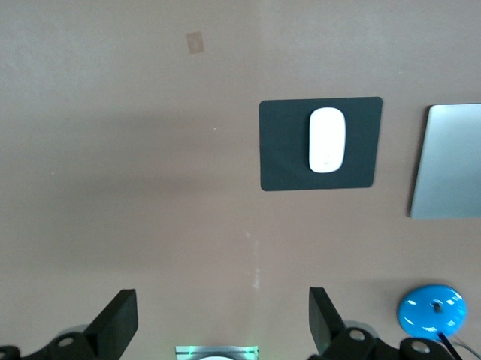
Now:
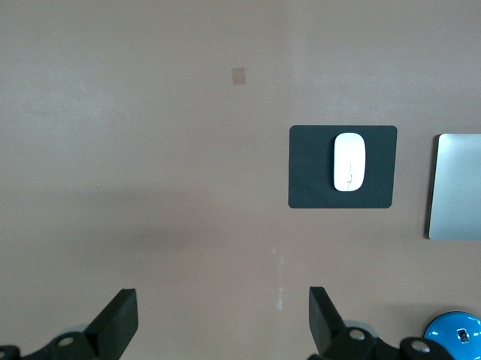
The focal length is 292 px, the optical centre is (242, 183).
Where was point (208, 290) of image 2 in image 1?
[183, 273]
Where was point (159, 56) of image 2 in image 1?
[97, 22]
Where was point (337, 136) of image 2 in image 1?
[313, 112]
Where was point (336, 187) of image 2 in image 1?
[312, 169]
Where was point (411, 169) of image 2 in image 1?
[396, 146]
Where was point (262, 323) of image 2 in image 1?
[240, 301]
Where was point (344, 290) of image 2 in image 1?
[321, 269]
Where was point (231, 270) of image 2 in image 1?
[204, 254]
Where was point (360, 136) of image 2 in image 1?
[339, 110]
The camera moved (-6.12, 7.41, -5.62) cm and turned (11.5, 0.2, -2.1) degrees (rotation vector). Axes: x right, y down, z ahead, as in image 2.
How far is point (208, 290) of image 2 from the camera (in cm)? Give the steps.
In image 1: (183, 273)
Lens distortion: small
Corrected for the turn = (183, 273) rotated by (-11.5, -0.2, 2.1) degrees = (172, 340)
Parallax in y = 340 - 290 = 50 px
Pixels from centre = 340 - 183 = 157 px
Depth = (focal length * move down - pixels from centre * move ahead) / parallax = (292 * 7.41 - 157 * (-5.62)) / 50 = (2163.72 - (-882.34)) / 50 = 3046.06 / 50 = 60.9 cm
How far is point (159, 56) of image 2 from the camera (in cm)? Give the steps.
In image 1: (97, 22)
Lens distortion: small
Corrected for the turn = (97, 22) rotated by (-11.5, -0.2, 2.1) degrees = (112, 87)
Parallax in x = 112 - 159 = -47 px
Pixels from centre = 112 - 242 = -130 px
Depth = (focal length * move right - pixels from centre * move ahead) / parallax = (292 * (-6.12) - (-130) * (-5.62)) / (-47) = (-1787.04 - 730.6) / (-47) = -2517.64 / (-47) = 53.6 cm
